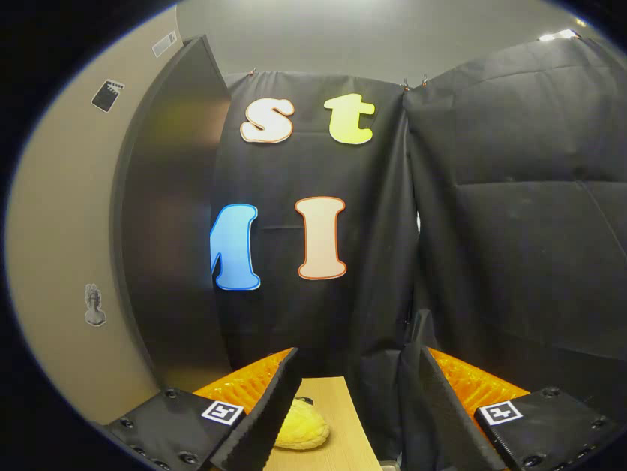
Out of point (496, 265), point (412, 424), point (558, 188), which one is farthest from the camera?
point (412, 424)

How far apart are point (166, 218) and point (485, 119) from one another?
0.706 metres

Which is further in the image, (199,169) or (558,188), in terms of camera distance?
(199,169)

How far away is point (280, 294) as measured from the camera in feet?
2.601

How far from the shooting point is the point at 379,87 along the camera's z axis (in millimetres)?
799

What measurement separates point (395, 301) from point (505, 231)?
43.9cm

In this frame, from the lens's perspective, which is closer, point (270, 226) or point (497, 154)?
point (497, 154)

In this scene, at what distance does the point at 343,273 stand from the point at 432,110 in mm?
694

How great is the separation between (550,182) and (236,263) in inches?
33.13

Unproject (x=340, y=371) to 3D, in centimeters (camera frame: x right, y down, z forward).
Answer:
(8.0, 60.7, 80.8)

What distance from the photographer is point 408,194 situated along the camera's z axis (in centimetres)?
70.8

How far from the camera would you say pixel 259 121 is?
773 millimetres

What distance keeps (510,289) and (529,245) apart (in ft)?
0.365

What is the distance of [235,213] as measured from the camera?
736 mm

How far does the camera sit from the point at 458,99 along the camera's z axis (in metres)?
0.493

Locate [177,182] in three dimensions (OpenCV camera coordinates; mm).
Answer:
(-236, -104, 353)

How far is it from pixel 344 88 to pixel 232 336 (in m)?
1.152

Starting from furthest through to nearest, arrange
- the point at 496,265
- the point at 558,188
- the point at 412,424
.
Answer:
the point at 412,424
the point at 496,265
the point at 558,188

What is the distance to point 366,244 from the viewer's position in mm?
799

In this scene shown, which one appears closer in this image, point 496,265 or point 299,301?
point 496,265

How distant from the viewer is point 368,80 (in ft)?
2.635

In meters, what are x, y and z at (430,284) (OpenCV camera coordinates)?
(0.330, 0.157, 0.609)

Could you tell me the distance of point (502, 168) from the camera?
0.378 meters
